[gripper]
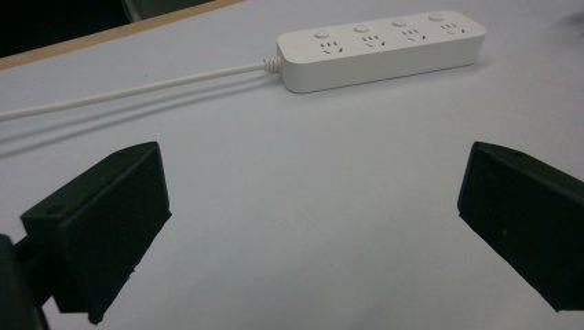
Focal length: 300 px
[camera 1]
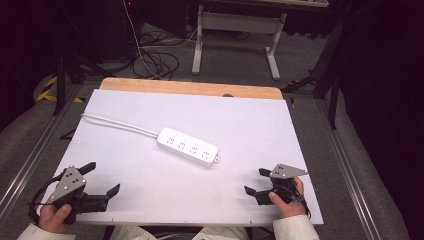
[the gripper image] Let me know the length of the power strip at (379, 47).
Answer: 20.1 cm
